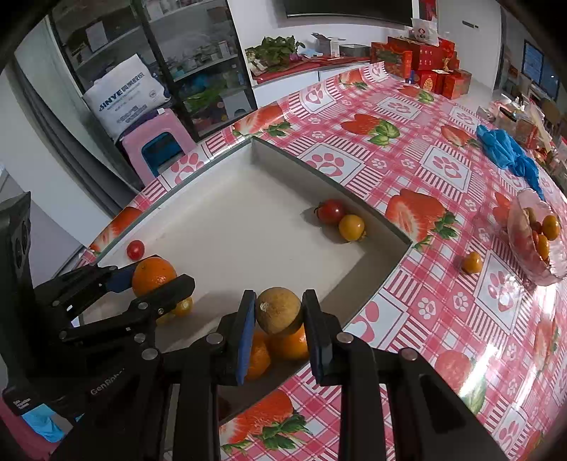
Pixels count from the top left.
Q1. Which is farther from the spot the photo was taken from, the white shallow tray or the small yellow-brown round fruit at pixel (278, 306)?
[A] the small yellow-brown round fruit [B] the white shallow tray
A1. B

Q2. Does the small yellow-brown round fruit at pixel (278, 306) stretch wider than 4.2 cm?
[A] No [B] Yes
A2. A

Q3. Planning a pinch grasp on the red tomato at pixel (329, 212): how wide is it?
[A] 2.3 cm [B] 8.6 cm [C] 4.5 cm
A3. A

